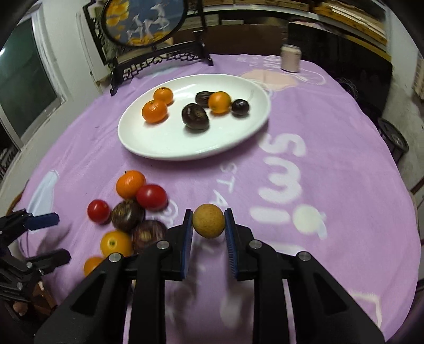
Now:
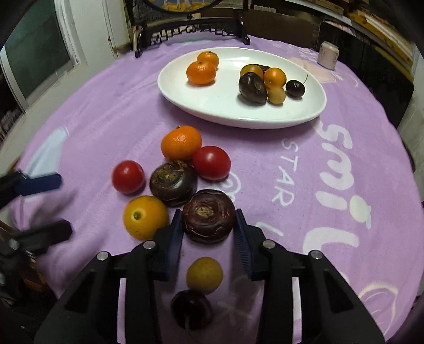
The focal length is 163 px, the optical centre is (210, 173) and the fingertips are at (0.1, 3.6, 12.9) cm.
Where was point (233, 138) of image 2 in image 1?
[176, 170]
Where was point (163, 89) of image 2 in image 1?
[120, 136]
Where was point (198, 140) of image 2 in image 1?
[141, 181]
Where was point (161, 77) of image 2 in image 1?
[120, 123]
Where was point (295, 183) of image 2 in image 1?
[228, 204]
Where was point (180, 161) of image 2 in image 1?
[128, 199]
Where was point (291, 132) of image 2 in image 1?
[232, 153]
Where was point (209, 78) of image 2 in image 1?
[161, 115]
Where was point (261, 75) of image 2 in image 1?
[203, 103]
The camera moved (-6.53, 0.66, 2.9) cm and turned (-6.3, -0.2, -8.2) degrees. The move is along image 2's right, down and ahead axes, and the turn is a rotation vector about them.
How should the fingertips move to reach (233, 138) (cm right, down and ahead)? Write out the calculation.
Match in image 1: (176, 170)
Lens distortion: small
Corrected for the turn = (176, 170) rotated by (6.3, 0.2, 8.2) degrees = (178, 147)
Parallax in x = 178 - 233 = -55 px
Pixels from centre = 178 - 210 = -32 px
Depth = (focal length · move right - pixels from centre · move ahead) / parallax = (163 · (-6.53) - (-32) · 2.9) / (-55) = (-1064.39 - (-92.8)) / (-55) = -971.59 / (-55) = 17.7 cm
Right of the camera = (x - centre x) · depth / focal length = (233 - 210) · 17.7 / 163 = 2.5 cm
Down from the camera = (y - centre y) · depth / focal length = (138 - 173) · 17.7 / 163 = -3.8 cm
From the fingertips = (right, down, depth) - fingertips = (2.5, -3.8, 17.7) - (0.1, 3.6, 12.9) = (2.4, -7.4, 4.8) cm
Would closing now pinch that exact spot? no
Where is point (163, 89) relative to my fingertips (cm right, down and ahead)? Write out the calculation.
Match in image 1: (120, 136)
Lens distortion: too large to triangulate
Estimated depth ≈ 18.0 cm
Right of the camera ≈ -5.9 cm
Down from the camera ≈ -10.5 cm
From the fingertips = (right, down, depth) - fingertips = (-5.9, -10.5, 18.0) - (0.1, 3.6, 12.9) = (-6.0, -14.1, 5.1) cm
Would closing now pinch that exact spot? no
